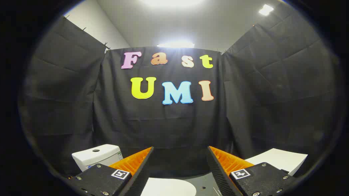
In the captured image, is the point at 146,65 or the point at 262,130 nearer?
the point at 262,130

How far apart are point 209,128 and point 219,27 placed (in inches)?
116.39

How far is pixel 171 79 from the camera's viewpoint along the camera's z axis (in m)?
1.363

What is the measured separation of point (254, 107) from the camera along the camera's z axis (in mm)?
801

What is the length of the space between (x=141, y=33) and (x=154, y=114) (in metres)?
3.009

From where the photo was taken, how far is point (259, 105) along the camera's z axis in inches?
28.92

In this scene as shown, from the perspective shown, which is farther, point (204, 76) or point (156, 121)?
point (204, 76)

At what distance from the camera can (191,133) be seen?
1136 millimetres

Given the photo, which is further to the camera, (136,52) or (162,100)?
(136,52)

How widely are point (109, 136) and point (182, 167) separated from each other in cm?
95.1

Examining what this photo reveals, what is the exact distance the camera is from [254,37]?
735 millimetres

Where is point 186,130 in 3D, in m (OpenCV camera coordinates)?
(0.133, 0.417, 1.142)

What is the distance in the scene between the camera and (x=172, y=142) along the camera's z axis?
1.097 metres

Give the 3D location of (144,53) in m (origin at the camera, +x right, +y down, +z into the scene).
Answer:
(-0.470, -0.800, 1.531)

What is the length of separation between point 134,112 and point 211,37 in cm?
308.6

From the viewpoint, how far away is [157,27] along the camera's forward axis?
244.7 centimetres

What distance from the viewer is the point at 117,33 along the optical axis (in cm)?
230.3
